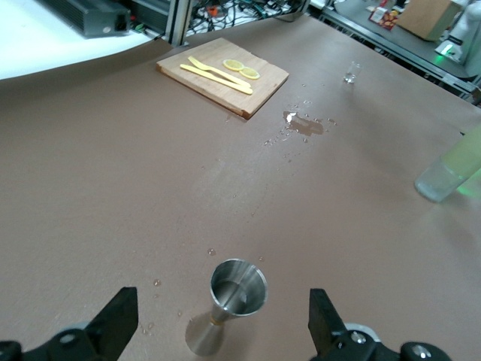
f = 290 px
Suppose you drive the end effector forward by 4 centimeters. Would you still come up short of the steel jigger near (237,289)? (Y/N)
Y
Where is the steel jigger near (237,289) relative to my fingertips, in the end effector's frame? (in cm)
Right: 0.5 centimeters, down: 3.9 centimeters, forward: 8.8 centimeters
